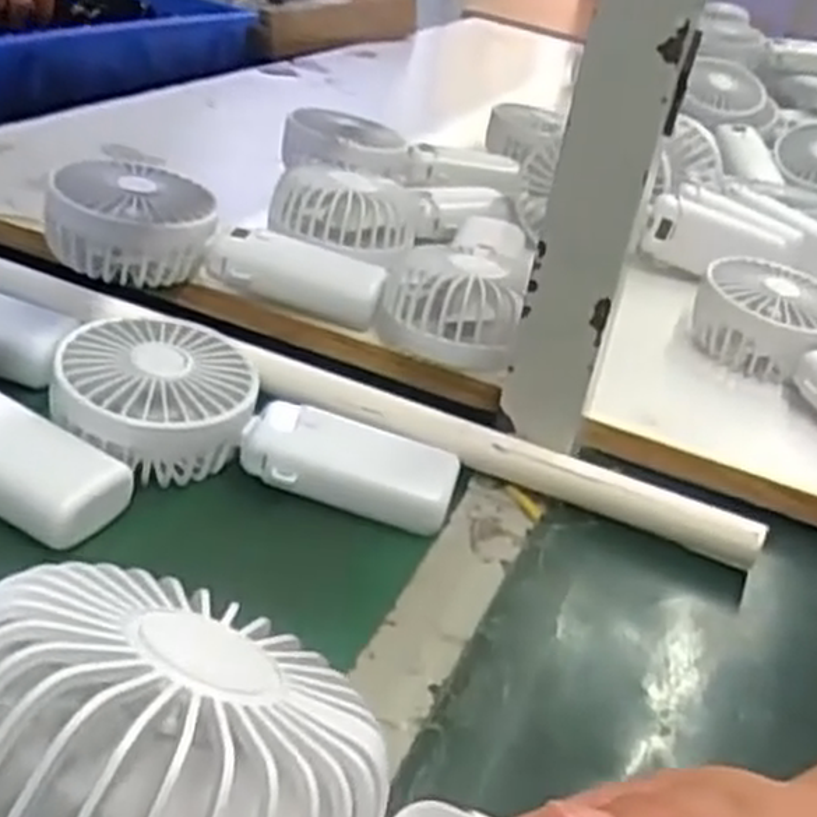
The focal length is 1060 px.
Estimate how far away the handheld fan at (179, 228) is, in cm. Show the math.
Endpoints: (44, 207), (386, 275)
Actual size ~ 18.9 cm
Apparent size = sqrt((386 - 44)**2 + (275 - 207)**2) = 349 px
Depth = focal length * actual size / apparent size = 1060 * 18.9 / 349 = 57.4 cm
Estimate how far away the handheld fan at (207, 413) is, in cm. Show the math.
Endpoints: (48, 387), (461, 462)
Actual size ~ 19.2 cm
Apparent size = sqrt((461 - 48)**2 + (462 - 387)**2) = 420 px
Depth = focal length * actual size / apparent size = 1060 * 19.2 / 420 = 48.5 cm
